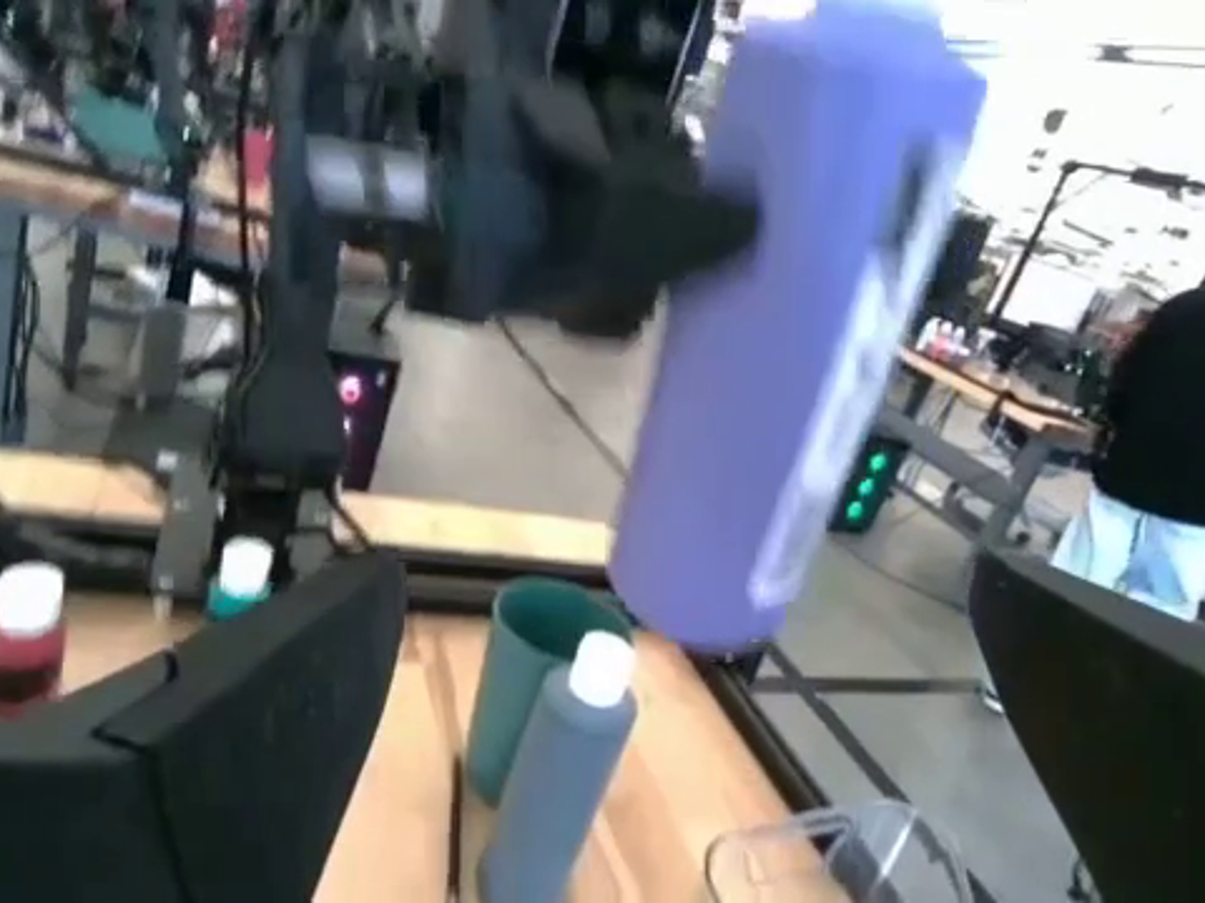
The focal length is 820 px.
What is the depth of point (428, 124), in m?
0.206
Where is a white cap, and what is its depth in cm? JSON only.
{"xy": [606, 655], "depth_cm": 39.2}
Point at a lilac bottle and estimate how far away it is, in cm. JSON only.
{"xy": [852, 104], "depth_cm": 14.0}
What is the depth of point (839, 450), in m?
0.174
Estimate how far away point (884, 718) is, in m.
2.339
